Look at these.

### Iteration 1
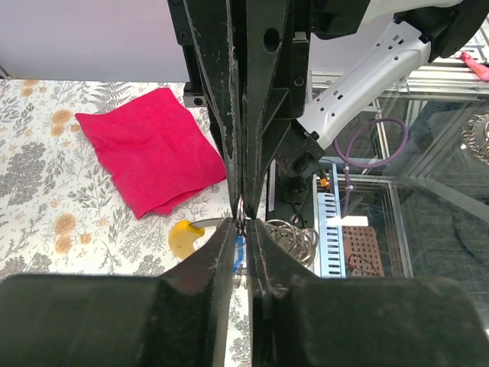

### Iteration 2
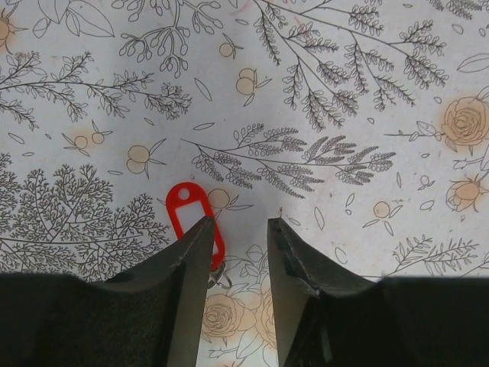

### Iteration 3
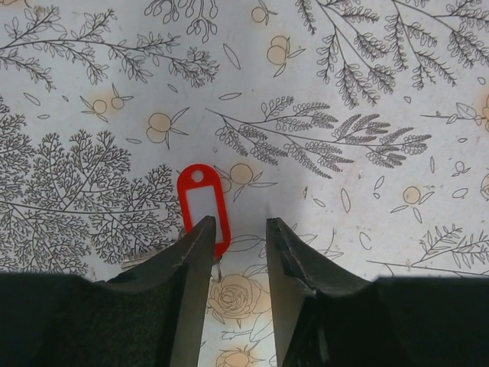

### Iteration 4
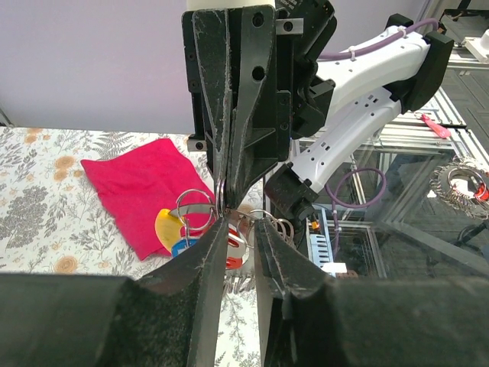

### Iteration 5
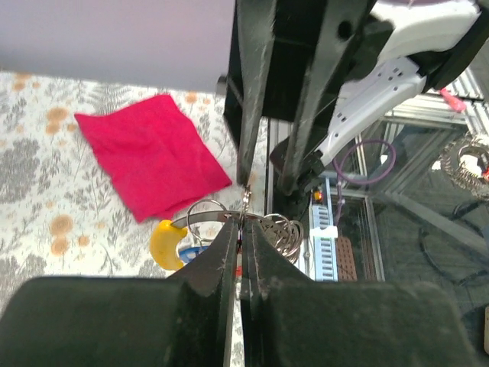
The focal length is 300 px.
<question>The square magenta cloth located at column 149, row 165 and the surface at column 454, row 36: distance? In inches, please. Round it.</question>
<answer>20</answer>
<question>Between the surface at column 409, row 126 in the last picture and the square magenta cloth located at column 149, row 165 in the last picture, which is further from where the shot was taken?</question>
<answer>surface at column 409, row 126 in the last picture</answer>
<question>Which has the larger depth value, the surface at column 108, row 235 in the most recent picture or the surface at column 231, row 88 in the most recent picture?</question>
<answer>surface at column 108, row 235 in the most recent picture</answer>
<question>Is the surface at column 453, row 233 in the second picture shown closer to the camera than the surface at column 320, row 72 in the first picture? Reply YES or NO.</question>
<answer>YES.</answer>
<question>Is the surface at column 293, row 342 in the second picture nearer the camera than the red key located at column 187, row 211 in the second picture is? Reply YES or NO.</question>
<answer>YES.</answer>
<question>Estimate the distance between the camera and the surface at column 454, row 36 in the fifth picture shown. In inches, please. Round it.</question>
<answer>15</answer>
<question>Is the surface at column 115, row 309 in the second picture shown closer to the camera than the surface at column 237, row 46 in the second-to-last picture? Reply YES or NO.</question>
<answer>YES.</answer>
